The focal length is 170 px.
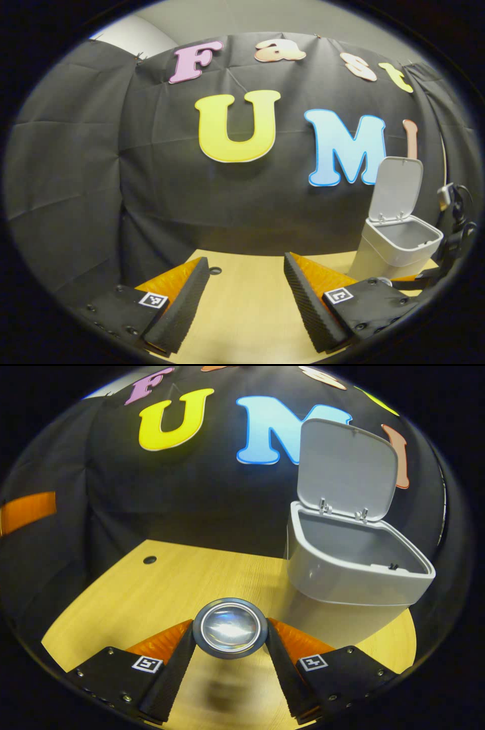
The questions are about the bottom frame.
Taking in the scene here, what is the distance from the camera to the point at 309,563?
12.5 centimetres

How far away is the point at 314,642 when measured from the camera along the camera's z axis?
0.085 metres

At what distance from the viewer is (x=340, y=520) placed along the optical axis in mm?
249

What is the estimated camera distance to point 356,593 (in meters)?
0.117

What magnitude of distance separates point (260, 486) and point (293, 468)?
114mm

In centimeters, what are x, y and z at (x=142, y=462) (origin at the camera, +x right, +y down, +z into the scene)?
(-35.2, -36.1, 42.9)

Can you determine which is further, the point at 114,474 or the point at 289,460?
the point at 114,474

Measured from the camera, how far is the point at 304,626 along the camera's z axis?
0.169m

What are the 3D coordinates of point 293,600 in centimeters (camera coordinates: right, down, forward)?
(5.5, 6.2, 15.7)

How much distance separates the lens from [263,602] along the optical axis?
38.7 centimetres

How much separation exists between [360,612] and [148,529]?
2.414 feet

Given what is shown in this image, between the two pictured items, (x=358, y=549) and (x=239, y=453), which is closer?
(x=358, y=549)

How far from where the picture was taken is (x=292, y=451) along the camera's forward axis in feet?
1.130

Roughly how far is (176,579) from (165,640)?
398 mm

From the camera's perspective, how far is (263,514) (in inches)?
18.95

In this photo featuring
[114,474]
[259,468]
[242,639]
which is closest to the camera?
[242,639]

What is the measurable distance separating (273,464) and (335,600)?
1.311 ft

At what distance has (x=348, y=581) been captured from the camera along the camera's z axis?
11.4 centimetres

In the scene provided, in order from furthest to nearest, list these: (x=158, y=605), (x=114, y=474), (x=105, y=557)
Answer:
(x=105, y=557) → (x=114, y=474) → (x=158, y=605)

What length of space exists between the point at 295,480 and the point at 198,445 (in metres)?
0.307

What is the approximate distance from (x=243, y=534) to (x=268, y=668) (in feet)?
1.454

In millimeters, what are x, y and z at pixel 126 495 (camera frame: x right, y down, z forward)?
(-474, -257, 514)

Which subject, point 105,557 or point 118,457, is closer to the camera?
point 118,457
